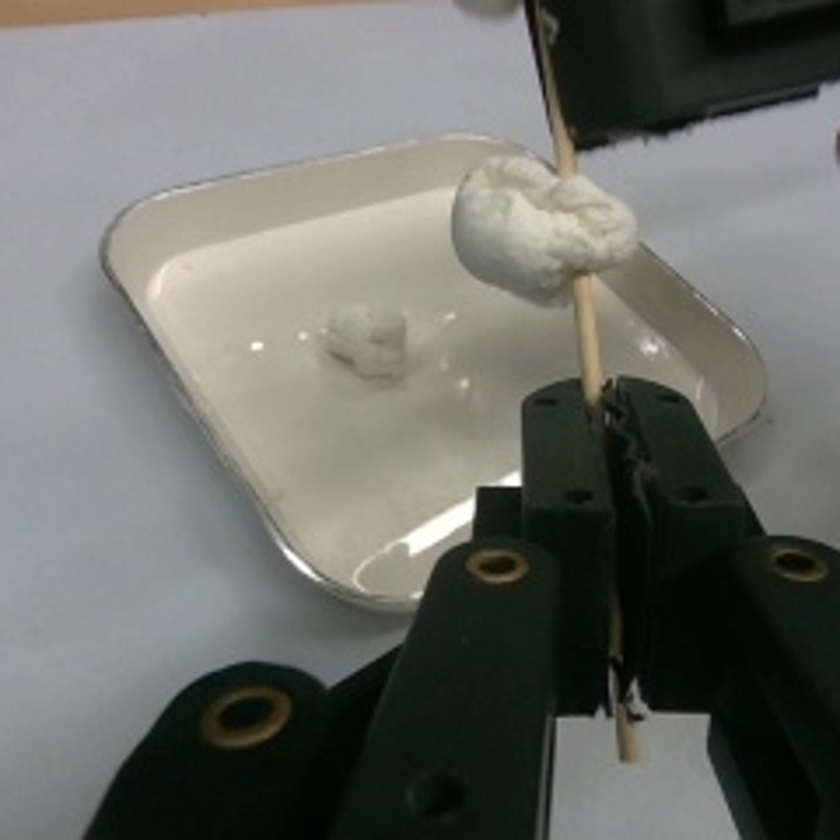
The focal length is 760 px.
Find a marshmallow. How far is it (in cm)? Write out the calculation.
Location: (365, 330)
Edge pixels: (327, 341), (404, 341)
Apparent span = 404 - 327 = 77 px
Actual span ≈ 2.2 cm
Depth = focal length · actual span / apparent span = 760 · 2.2 / 77 = 21.7 cm
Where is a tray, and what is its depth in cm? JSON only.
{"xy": [362, 456], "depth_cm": 19.6}
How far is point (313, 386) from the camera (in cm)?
20.7
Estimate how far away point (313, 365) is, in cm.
21.2
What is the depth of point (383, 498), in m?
0.190
